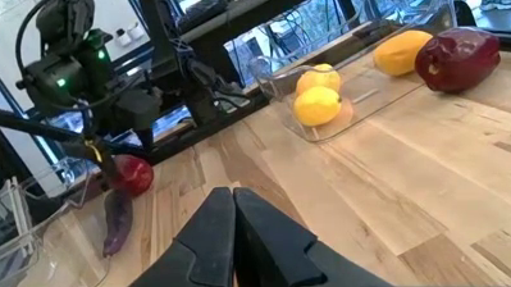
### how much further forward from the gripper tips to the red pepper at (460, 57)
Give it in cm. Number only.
35.2

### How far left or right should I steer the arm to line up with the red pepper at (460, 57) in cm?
right by 27.2

